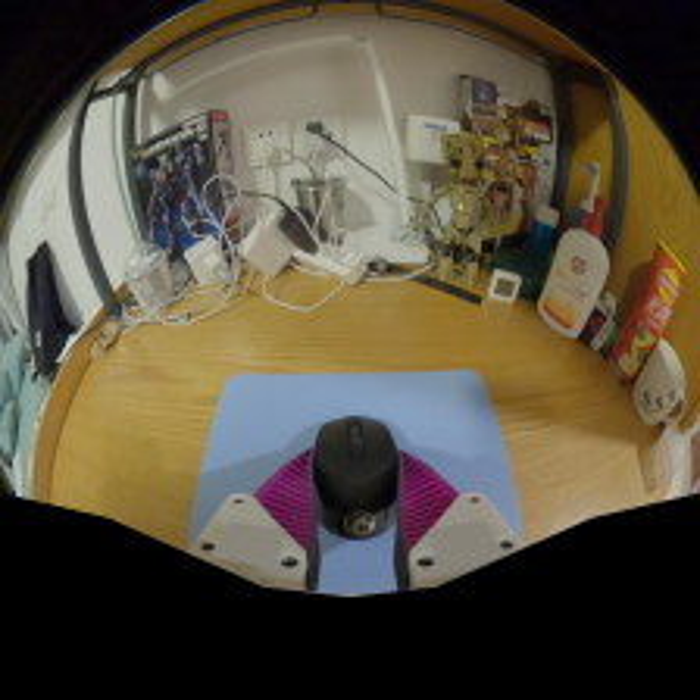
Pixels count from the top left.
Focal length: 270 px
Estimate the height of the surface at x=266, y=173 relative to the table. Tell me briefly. Relative to the table, the height of the surface at x=266, y=173 is 14.7 cm.
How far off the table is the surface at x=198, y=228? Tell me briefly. Relative to the table, the height of the surface at x=198, y=228 is 8.4 cm.
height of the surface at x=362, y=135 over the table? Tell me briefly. The surface at x=362, y=135 is 20.5 cm above the table.
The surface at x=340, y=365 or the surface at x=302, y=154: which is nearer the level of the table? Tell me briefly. Of the surface at x=340, y=365 and the surface at x=302, y=154, the surface at x=340, y=365 is lower.
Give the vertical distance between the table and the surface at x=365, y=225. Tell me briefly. Relative to the table, the height of the surface at x=365, y=225 is 2.4 cm.
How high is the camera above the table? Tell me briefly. The lens's height over the table is 21.2 cm.
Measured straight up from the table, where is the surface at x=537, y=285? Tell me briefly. Relative to the table, the height of the surface at x=537, y=285 is 2.7 cm.
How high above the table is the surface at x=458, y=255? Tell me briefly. Measured up from the table, the surface at x=458, y=255 is at 3.7 cm.
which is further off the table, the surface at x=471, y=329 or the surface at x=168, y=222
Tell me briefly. The one that's higher is the surface at x=168, y=222.
